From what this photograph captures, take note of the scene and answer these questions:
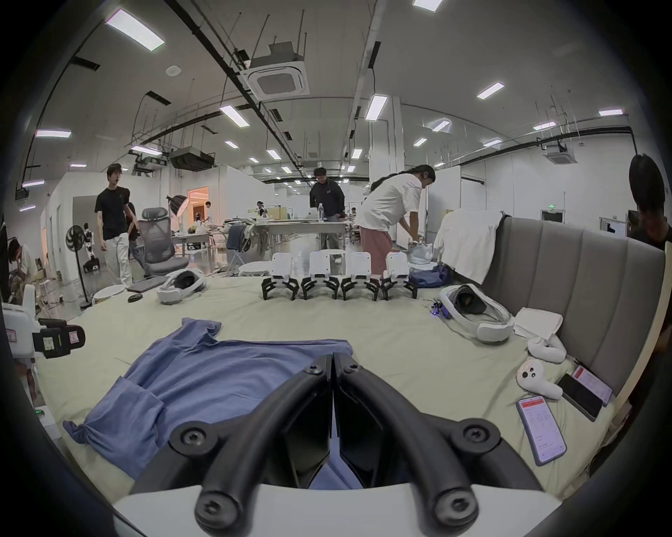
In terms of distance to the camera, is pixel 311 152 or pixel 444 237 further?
pixel 311 152

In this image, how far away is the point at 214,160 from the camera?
5958 millimetres

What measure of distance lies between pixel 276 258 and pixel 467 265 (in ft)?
2.685

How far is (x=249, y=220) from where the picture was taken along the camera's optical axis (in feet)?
8.063

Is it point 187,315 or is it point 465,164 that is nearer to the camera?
point 187,315

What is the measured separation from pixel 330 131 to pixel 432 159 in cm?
420.9

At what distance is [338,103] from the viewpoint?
509.3 centimetres

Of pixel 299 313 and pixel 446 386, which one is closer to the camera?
pixel 446 386

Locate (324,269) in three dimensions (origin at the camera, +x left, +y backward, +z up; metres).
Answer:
(0.049, -0.826, -0.001)

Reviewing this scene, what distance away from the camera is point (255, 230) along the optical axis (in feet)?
7.543

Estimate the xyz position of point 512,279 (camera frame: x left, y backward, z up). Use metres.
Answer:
(-0.646, -0.543, -0.038)

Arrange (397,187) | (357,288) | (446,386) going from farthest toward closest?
(397,187), (357,288), (446,386)

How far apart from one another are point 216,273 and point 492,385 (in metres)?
3.336

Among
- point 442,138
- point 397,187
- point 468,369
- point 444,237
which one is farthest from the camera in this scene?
point 442,138

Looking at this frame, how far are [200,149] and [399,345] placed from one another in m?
8.736

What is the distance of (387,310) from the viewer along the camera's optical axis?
27.21 inches

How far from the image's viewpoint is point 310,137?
685.0cm

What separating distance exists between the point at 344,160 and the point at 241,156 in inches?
168.85

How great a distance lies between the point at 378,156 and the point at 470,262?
599.8 cm

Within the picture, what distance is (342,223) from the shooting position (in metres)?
2.347

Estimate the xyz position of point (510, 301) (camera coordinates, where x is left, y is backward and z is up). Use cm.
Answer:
(-64.4, -54.6, -12.1)

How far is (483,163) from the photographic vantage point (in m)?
5.846

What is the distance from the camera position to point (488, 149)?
5317 millimetres
